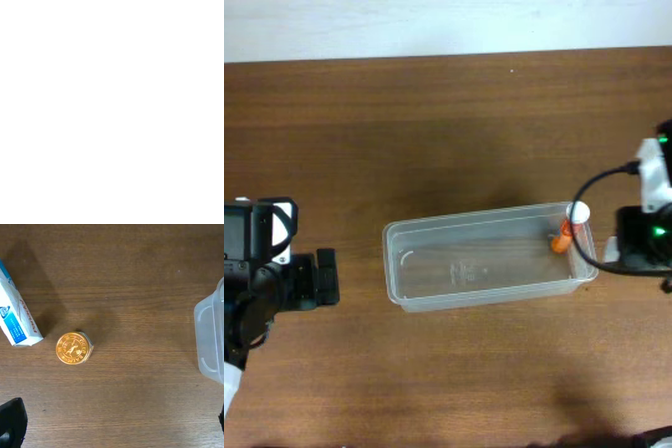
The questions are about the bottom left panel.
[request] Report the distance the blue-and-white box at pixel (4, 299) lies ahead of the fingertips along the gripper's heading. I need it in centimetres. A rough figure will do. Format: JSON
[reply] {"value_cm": 16}
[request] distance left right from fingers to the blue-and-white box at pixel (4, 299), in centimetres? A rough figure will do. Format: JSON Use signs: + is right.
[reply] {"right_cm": -15}
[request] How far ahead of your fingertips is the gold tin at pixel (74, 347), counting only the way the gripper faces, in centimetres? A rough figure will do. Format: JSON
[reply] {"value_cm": 14}
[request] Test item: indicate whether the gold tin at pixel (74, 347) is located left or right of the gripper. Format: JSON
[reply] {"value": "left"}
